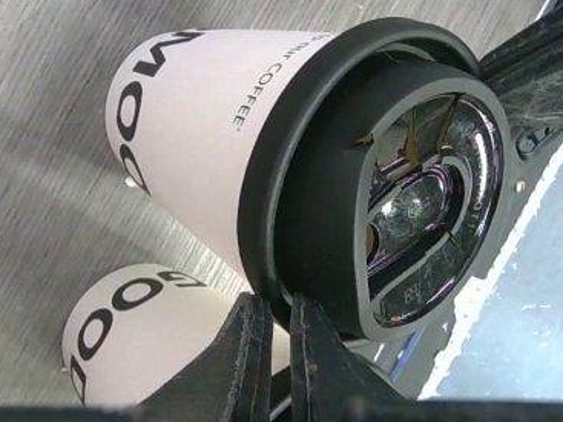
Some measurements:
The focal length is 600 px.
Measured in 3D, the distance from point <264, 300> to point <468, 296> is 33.6 cm.
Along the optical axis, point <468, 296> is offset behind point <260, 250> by 30.5 cm.
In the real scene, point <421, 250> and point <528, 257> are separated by 36.6 cm, point to point.
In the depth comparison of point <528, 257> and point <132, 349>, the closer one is point <132, 349>.
